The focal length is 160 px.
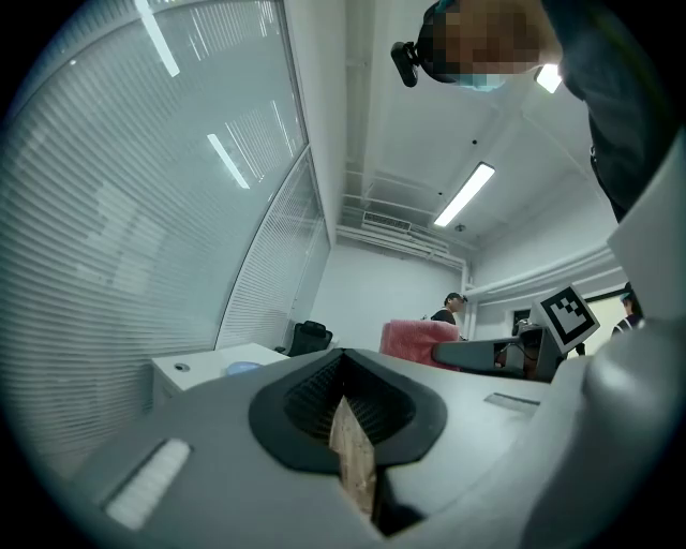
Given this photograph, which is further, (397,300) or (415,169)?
(397,300)

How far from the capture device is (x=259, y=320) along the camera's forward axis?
118.4 centimetres

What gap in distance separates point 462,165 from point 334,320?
3.259 meters

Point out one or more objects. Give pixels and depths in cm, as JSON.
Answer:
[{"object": "pink cloth", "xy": [419, 337], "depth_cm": 18.6}]

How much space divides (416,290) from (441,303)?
0.623 metres

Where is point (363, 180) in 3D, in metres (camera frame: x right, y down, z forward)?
(0.410, -1.605, 2.604)

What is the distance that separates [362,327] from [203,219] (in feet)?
9.190

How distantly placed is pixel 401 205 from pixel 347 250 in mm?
1409

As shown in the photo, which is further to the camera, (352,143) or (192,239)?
(352,143)

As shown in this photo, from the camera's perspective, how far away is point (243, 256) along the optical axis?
86.0 centimetres

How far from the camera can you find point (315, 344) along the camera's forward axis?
1.952 m

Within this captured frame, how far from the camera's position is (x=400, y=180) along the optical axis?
7.955 feet

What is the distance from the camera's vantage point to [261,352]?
97.4 centimetres

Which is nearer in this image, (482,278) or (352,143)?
(352,143)

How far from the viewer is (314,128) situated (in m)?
1.109

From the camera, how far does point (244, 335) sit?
1.006 meters

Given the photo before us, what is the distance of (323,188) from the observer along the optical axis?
1.782 meters

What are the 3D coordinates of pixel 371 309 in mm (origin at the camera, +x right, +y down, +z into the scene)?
(581, 713, 2971)
